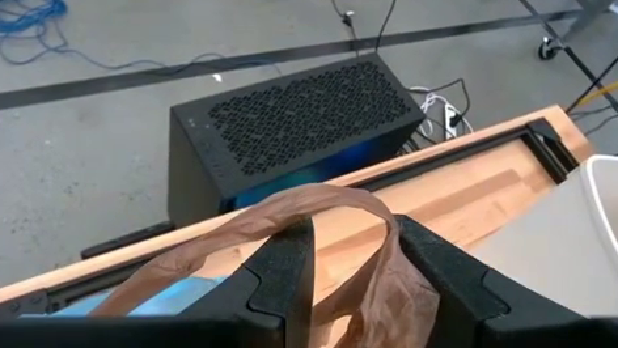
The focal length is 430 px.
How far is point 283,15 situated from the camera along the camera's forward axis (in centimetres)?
208.6

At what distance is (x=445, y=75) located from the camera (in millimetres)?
2177

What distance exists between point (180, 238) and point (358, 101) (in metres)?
0.65

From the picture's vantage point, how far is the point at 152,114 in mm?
1591

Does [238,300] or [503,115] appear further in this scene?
[503,115]

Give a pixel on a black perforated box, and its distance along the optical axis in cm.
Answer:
(290, 131), 96.4 cm

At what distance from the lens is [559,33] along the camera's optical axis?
2698mm

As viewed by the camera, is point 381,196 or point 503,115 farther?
point 503,115

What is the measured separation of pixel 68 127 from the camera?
1470mm

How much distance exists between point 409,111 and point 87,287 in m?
0.86

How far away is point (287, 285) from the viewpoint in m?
0.07

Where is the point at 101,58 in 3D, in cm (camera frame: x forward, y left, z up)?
(165.7, 81.1, 45.4)

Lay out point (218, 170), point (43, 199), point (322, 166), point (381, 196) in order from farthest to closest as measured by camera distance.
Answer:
point (43, 199)
point (322, 166)
point (218, 170)
point (381, 196)

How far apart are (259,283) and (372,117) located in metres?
1.02

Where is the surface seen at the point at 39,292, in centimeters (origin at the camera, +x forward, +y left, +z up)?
(47.3, 29.5, -13.0)

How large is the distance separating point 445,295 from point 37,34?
197.1cm

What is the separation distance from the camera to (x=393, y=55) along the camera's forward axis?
2.14 m

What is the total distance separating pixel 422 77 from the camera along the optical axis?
2117mm
